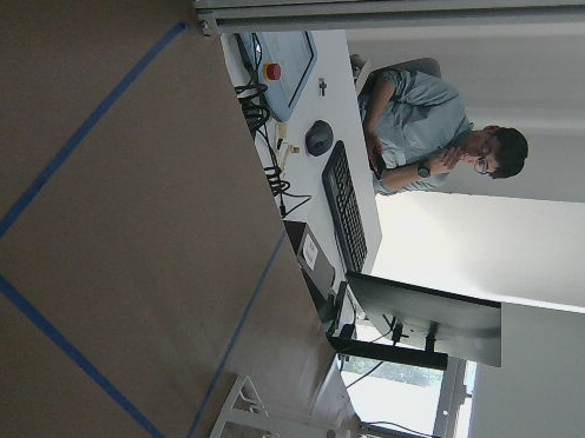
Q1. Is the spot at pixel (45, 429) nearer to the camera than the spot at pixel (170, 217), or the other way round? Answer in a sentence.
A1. Of the spot at pixel (170, 217) and the spot at pixel (45, 429), nearest the camera position is the spot at pixel (45, 429).

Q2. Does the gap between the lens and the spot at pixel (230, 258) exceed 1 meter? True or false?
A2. false

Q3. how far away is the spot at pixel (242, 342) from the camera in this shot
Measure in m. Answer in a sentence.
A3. The distance from the camera to the spot at pixel (242, 342) is 0.827 meters.

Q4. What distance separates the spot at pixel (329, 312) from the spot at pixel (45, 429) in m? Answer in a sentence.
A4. The spot at pixel (45, 429) lies at a distance from the spot at pixel (329, 312) of about 0.915 meters.

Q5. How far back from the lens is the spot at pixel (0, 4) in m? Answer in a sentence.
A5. The distance from the camera to the spot at pixel (0, 4) is 0.427 meters.

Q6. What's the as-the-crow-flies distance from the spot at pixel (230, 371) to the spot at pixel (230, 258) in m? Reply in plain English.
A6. Straight-line distance, the spot at pixel (230, 371) to the spot at pixel (230, 258): 0.170 meters.

